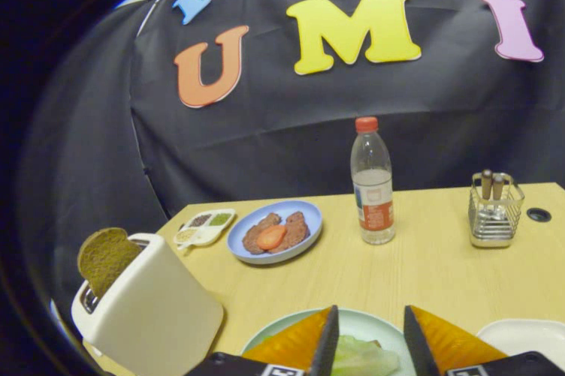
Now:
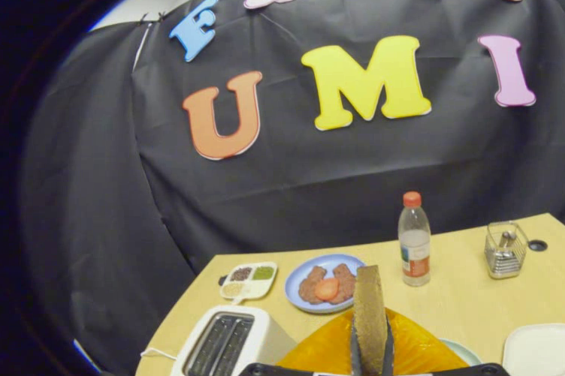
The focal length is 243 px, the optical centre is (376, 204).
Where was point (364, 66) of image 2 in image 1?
[349, 14]
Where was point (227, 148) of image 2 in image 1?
[208, 95]
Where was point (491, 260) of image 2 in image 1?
[475, 221]
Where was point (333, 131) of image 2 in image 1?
[313, 76]
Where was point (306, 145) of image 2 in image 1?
[285, 91]
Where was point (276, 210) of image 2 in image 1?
[249, 158]
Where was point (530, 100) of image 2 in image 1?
[537, 57]
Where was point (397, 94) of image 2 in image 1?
[382, 39]
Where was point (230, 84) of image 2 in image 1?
[218, 38]
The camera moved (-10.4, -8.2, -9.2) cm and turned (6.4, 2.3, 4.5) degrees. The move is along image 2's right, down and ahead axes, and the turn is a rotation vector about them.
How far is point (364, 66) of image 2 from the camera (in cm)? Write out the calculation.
Same point in image 1: (349, 14)
Lens distortion: too large to triangulate
Estimated depth ≈ 62.3 cm
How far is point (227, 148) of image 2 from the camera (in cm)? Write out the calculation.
Same point in image 1: (208, 95)
Lens distortion: too large to triangulate
Estimated depth ≈ 68.4 cm
